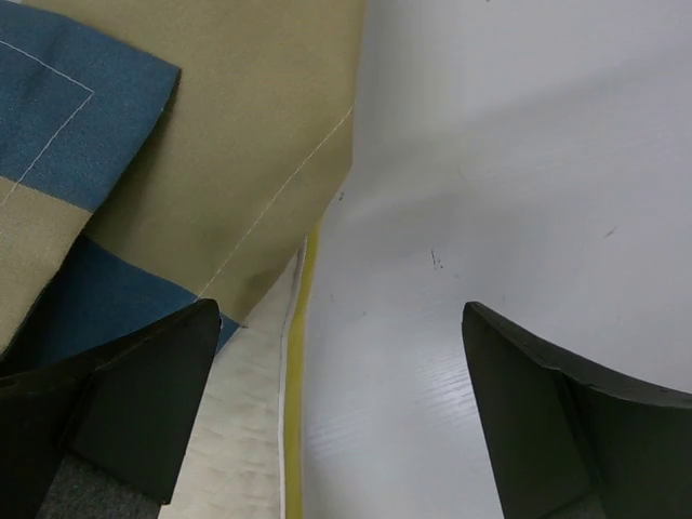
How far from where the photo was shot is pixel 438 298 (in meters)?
0.276

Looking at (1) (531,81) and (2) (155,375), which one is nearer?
(2) (155,375)

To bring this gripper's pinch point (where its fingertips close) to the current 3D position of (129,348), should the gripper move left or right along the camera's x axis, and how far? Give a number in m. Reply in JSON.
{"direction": "left", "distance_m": 0.047}

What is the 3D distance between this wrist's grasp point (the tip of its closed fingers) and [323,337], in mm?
127

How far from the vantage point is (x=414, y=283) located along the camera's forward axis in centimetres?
27.4

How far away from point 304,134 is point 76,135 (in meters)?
0.091

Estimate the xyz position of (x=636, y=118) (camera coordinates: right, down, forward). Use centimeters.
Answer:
(18.7, -9.2, 27.9)

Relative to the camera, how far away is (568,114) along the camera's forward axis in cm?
27.5

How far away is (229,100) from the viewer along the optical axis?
0.180 m

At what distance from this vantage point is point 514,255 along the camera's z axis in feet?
0.913

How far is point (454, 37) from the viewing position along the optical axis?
0.266 meters

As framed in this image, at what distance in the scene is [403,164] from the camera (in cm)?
26.9

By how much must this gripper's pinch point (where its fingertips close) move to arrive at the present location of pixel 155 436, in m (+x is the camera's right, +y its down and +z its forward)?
(-0.044, 0.025, -0.045)

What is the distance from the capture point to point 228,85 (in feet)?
0.588

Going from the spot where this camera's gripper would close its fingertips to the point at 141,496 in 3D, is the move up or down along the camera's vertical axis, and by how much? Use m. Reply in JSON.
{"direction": "down", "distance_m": 0.037}

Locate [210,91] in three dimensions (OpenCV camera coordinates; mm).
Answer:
(-61, -69, 178)

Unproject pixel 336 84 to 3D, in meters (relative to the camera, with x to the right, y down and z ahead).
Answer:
(-0.009, -0.079, 0.194)

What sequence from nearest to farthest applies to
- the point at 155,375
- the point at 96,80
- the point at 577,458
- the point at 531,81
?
the point at 577,458, the point at 155,375, the point at 96,80, the point at 531,81

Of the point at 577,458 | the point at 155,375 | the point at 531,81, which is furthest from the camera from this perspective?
the point at 531,81

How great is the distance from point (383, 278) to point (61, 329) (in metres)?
0.172

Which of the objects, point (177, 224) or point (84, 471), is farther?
point (177, 224)

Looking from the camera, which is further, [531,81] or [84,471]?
[531,81]

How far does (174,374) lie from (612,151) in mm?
293

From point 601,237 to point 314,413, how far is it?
223 mm

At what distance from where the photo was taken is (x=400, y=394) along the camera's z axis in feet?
0.910

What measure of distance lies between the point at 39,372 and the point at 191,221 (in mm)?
113

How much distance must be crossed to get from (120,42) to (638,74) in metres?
0.303
